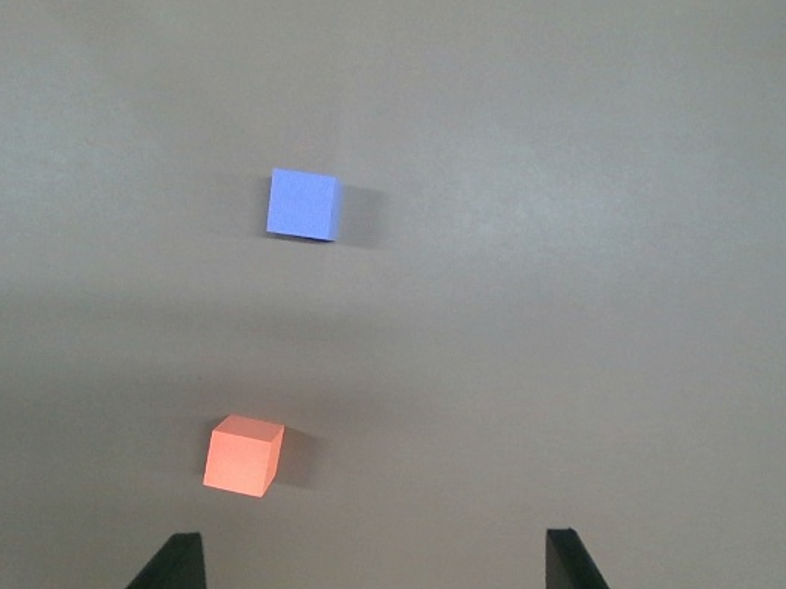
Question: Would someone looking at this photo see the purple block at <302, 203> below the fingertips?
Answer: no

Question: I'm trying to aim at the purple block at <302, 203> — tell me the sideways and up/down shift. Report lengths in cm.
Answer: 9.1 to the left, 13.4 up

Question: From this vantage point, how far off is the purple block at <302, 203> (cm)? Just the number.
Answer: 55.4

